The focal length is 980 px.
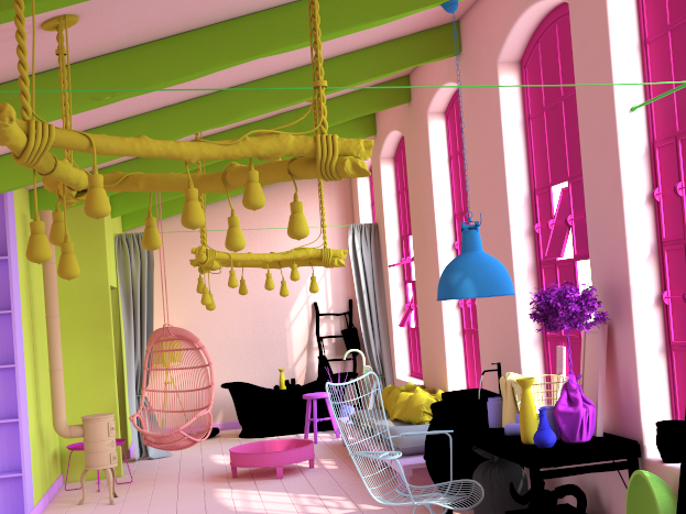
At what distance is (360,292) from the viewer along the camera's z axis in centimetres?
1279

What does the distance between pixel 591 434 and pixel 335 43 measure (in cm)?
387

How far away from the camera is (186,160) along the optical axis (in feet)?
13.6

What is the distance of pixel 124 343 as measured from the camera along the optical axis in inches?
479

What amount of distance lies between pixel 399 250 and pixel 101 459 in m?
4.77

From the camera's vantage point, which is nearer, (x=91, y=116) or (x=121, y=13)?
(x=121, y=13)

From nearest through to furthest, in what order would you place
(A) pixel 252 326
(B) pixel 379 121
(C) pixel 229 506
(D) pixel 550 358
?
(D) pixel 550 358
(C) pixel 229 506
(B) pixel 379 121
(A) pixel 252 326

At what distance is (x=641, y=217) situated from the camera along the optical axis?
558cm

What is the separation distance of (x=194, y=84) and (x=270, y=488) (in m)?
3.98

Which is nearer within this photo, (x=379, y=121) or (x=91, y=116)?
(x=91, y=116)

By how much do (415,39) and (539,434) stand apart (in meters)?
4.22

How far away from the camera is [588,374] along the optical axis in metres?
6.04

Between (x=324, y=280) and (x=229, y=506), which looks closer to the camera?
(x=229, y=506)

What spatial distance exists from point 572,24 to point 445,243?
4026 millimetres

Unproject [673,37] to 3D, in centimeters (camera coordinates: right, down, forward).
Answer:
(182, -121, 530)

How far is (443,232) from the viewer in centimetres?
991

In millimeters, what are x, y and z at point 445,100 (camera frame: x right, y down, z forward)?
(1029, -1567, 9760)

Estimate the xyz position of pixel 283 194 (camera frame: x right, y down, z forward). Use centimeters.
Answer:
(-87, -93, 1455)

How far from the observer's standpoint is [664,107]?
5.45 metres

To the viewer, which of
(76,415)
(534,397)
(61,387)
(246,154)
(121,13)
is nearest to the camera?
(246,154)

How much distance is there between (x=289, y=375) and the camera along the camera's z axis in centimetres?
1442

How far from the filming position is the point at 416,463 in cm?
829

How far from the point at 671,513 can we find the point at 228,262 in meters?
6.61
